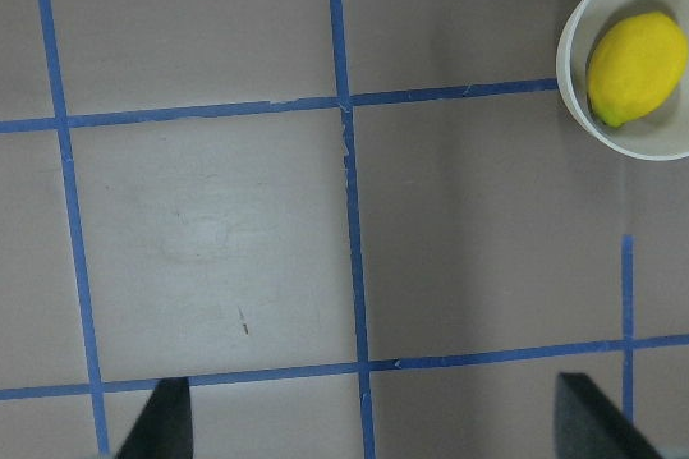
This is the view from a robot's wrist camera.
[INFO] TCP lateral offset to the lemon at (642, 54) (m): right by 0.223
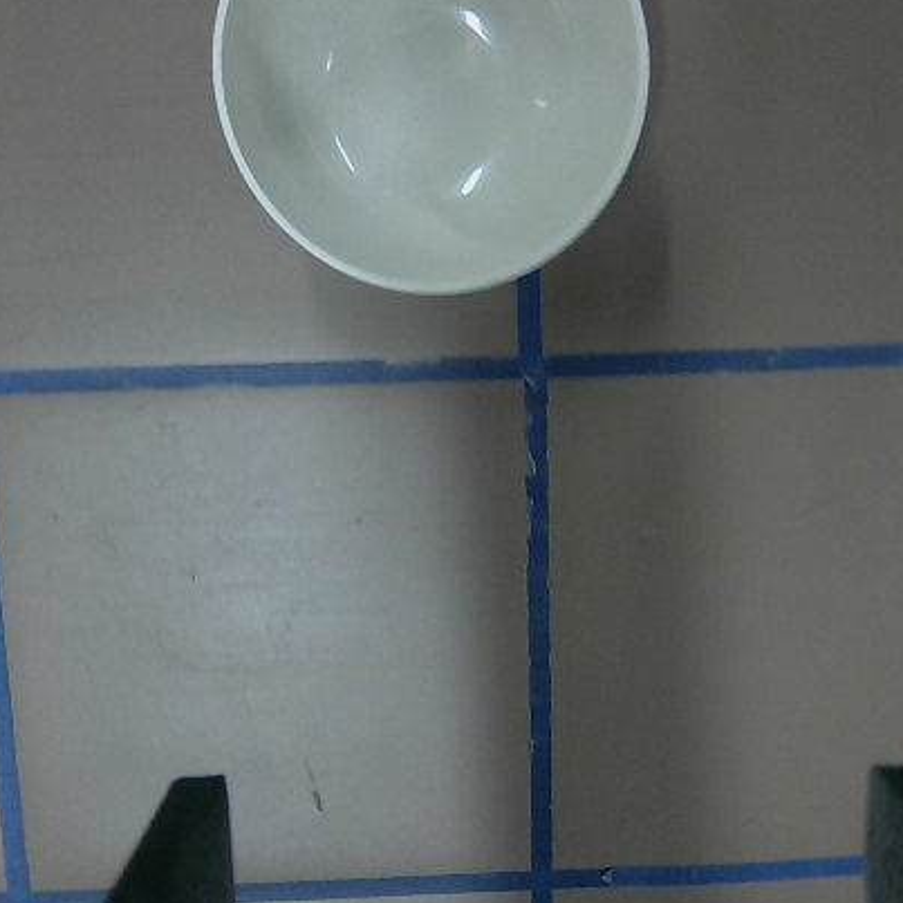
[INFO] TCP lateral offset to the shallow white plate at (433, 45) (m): left by 0.026
